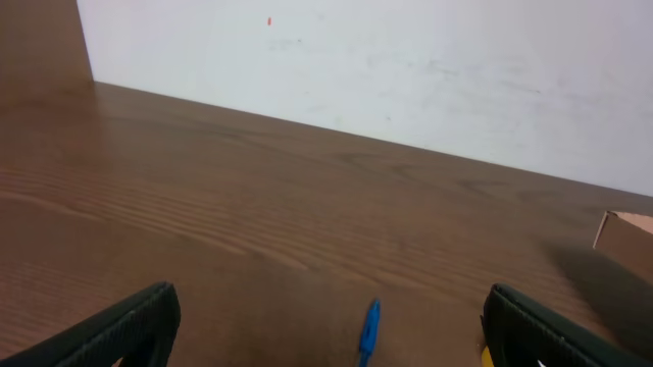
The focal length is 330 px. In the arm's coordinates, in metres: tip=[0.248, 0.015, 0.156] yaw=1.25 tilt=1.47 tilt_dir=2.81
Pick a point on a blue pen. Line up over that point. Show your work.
Blue pen: pixel (369, 328)
Where the gripper would land: below the image
Error right in the image ≈ 0.062 m
Error up in the image ≈ 0.106 m
Image right, in the arm's axes = (cos(yaw), sin(yaw)) = (cos(1.25), sin(1.25)) = (0.315, 0.949)
Image up, in the arm's axes = (-sin(yaw), cos(yaw)) = (-0.949, 0.315)
Move = error right × image right + error up × image up = 0.062 × (0.315, 0.949) + 0.106 × (-0.949, 0.315) = (-0.081, 0.092) m
Goal = tip + move = (0.248, 0.015) + (-0.081, 0.092) = (0.167, 0.107) m
Distance to move = √((-0.081)² + 0.092²) = 0.123 m
Lined up before the move (within 0.02 m)? 0.123 ≥ 0.02, so no
